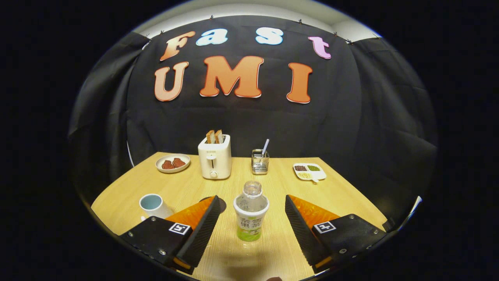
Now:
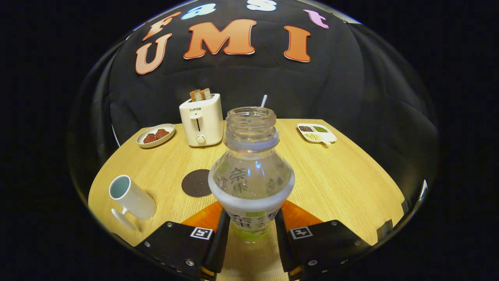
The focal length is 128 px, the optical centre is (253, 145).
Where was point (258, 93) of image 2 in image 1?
[262, 134]
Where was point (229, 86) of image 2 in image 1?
[238, 125]
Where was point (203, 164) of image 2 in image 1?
[215, 193]
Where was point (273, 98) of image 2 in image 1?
[275, 140]
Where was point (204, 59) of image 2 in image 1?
[218, 98]
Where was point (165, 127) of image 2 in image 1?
[181, 157]
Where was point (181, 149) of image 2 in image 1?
[196, 178]
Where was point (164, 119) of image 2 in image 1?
[179, 148]
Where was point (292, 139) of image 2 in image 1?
[287, 177]
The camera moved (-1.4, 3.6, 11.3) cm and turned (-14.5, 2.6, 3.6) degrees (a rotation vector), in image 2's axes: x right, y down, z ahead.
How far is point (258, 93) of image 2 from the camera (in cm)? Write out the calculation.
In image 1: (262, 134)
Lens distortion: too large to triangulate
Depth by eye ≈ 58.7 cm
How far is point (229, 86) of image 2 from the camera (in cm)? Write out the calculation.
In image 1: (238, 125)
Lens distortion: too large to triangulate
Depth by eye ≈ 55.0 cm
